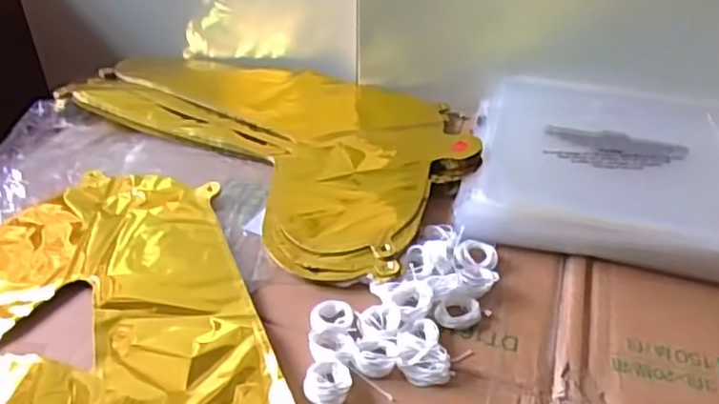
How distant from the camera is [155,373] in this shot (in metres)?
0.42

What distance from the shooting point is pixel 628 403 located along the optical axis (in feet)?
1.34

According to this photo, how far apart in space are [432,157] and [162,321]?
0.848 feet

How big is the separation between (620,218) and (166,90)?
0.46 metres

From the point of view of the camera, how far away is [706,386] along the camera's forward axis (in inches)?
16.48

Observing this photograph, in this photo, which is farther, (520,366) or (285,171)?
(285,171)

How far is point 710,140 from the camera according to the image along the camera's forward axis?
59.5 cm

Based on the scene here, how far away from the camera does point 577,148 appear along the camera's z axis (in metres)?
0.58

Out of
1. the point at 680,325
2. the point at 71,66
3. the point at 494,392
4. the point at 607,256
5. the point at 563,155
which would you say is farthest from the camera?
the point at 71,66

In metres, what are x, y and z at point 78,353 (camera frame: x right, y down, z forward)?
(-0.179, 0.097, 0.435)

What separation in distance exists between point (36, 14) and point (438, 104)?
0.59 metres

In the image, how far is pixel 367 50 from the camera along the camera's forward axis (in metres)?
0.71

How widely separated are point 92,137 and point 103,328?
0.26 m

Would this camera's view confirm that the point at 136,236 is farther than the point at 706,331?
Yes

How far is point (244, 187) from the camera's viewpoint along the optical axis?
582 mm

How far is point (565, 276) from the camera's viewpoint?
497 mm

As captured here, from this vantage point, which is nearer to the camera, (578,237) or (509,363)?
(509,363)

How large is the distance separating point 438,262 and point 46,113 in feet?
1.41

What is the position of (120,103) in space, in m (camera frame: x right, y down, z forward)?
(-0.241, -0.100, 0.687)

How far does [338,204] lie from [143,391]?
204mm

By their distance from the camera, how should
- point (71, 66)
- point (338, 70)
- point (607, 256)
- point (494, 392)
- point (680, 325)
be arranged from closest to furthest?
point (494, 392) < point (680, 325) < point (607, 256) < point (338, 70) < point (71, 66)

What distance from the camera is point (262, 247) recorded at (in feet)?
1.68

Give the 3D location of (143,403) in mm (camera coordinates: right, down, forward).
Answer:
(-128, 119, 403)
